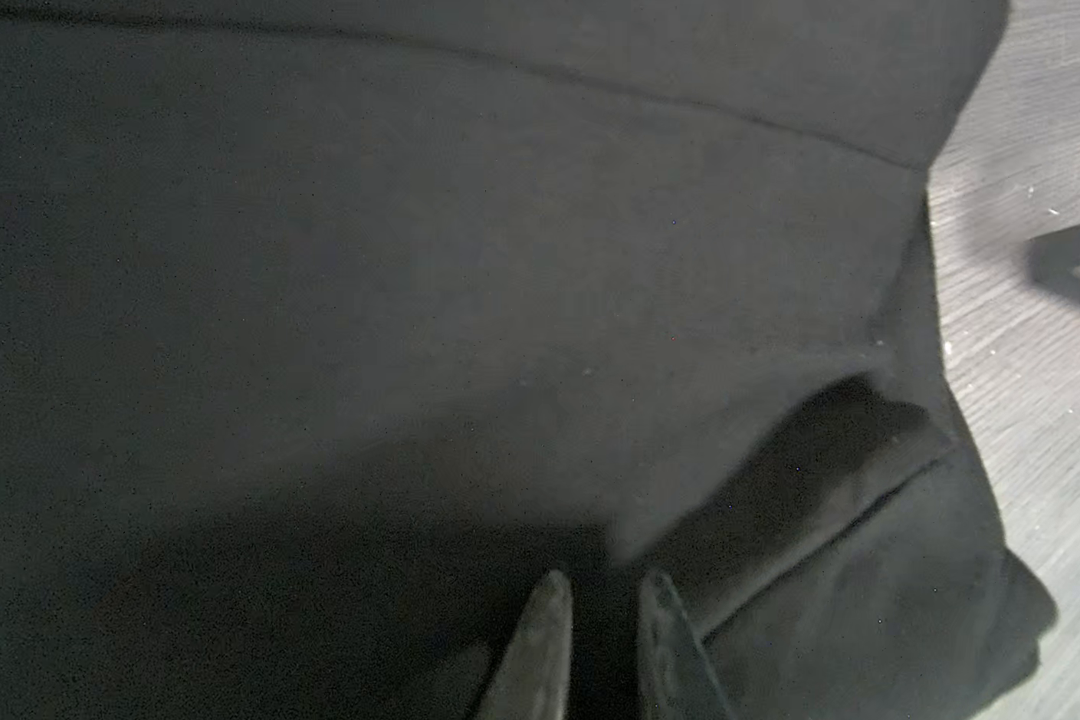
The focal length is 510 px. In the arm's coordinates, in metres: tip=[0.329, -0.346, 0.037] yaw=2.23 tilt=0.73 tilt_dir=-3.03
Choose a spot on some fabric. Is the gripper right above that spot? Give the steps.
Fabric: at (395, 227)
Spot straight below the gripper: (572, 593)
Offset right in the picture ≈ -0.037 m
Offset up in the picture ≈ 0.064 m
Picture right, in the arm's axes = (cos(yaw), sin(yaw)) = (cos(2.23), sin(2.23)) = (-0.612, 0.790)
Picture up, in the arm's axes = (-sin(yaw), cos(yaw)) = (-0.790, -0.612)
Move = offset right * picture right + offset up * picture up = -0.037 * (-0.612, 0.790) + 0.064 * (-0.790, -0.612) = (-0.028, -0.068) m
Target = tip + move = (0.329, -0.346) + (-0.028, -0.068) = (0.301, -0.414) m
Distance to move = sqrt((-0.028)^2 + (-0.068)^2) = 0.074 m
Lined up (within 0.02 m)? 0.074 >= 0.02, so no
